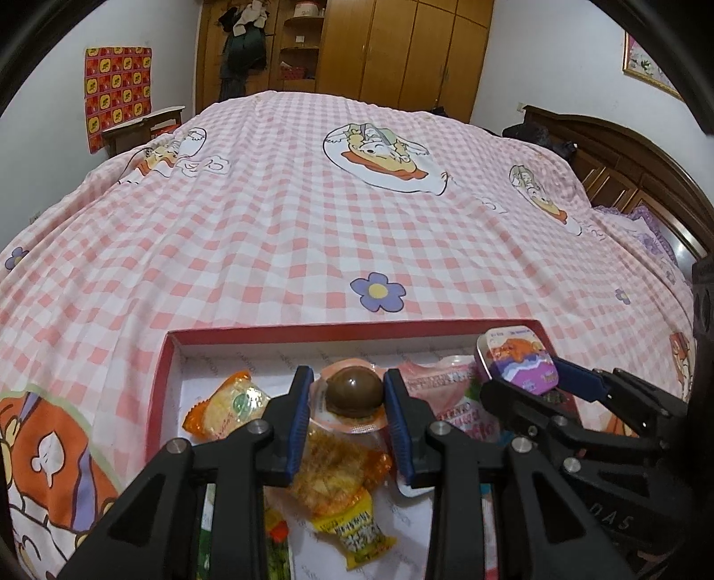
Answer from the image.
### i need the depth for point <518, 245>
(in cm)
33.5 cm

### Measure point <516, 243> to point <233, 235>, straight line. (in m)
0.376 m

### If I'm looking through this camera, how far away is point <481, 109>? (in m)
1.983 m

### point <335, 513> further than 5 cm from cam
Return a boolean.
true

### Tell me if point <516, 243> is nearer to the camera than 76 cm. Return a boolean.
true

